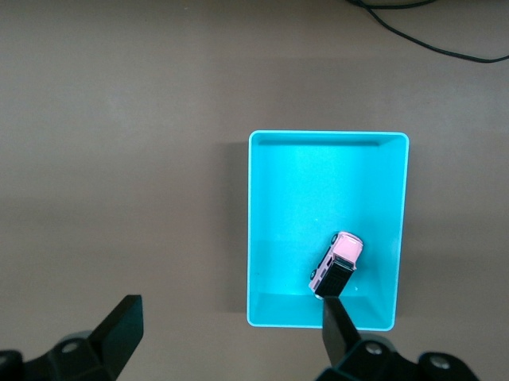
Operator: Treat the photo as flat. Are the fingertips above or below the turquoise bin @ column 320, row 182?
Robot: below
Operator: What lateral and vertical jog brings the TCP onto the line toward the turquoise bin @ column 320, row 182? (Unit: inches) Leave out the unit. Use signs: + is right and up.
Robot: +5.3, +1.1
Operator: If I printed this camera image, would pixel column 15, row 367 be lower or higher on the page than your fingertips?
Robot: lower
